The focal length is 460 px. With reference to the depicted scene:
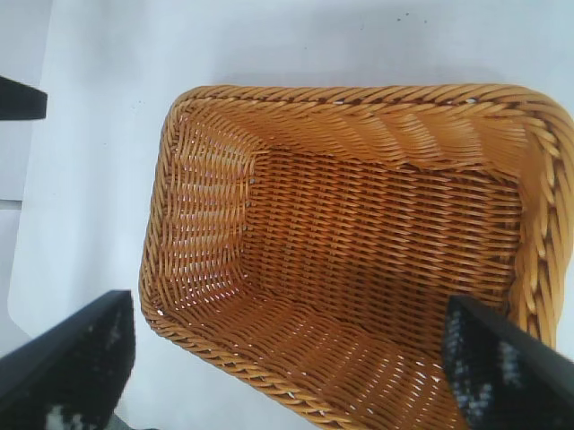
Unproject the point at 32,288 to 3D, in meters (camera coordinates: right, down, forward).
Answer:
(-0.348, 0.110, 0.623)

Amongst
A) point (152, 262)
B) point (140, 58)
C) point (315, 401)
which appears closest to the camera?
point (315, 401)

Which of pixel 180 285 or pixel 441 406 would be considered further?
pixel 180 285

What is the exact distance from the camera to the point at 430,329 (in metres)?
0.291

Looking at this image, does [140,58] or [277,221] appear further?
[140,58]

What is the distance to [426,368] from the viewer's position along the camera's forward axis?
0.282 meters

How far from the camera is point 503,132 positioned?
212mm

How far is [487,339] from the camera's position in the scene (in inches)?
3.85

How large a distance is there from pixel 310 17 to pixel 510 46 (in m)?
0.157

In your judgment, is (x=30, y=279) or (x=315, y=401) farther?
(x=30, y=279)

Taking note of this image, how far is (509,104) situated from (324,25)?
0.663 ft

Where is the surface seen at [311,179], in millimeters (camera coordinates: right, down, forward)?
(18, -21, 356)

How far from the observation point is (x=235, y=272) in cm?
39.5

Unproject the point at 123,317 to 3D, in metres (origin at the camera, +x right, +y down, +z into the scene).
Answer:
(-0.040, 0.027, 0.110)

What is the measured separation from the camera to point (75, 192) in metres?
0.570

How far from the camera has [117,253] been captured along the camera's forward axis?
513mm

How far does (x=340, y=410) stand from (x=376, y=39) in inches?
9.82

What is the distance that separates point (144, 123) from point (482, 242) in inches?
14.40

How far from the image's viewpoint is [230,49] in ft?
1.376

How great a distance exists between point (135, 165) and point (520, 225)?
0.388m

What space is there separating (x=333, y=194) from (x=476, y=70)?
0.418 feet

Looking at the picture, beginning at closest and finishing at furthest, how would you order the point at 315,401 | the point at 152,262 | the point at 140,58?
the point at 315,401 < the point at 152,262 < the point at 140,58

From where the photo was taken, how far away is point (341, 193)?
33.8cm
